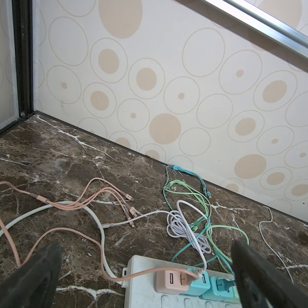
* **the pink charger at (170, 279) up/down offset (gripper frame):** 18.9 centimetres down
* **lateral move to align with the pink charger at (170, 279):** 4.0 centimetres right
